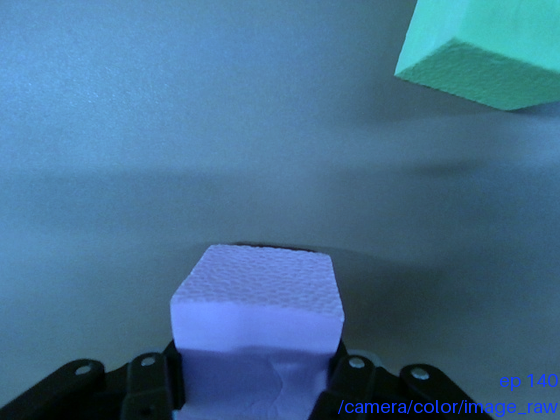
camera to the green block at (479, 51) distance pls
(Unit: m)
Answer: It's roughly 0.115 m from the lens.
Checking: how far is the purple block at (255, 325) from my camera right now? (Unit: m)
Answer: Roughly 0.114 m.
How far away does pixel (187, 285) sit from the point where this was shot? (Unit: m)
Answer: I'd estimate 0.124 m.
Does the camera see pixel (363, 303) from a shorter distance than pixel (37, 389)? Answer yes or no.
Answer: No
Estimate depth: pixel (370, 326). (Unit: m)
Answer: Depth: 0.194 m.
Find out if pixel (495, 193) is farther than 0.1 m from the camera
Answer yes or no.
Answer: Yes
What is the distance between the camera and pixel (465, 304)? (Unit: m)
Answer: 0.191 m from the camera.
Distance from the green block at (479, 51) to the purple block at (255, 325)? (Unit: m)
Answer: About 0.121 m apart.
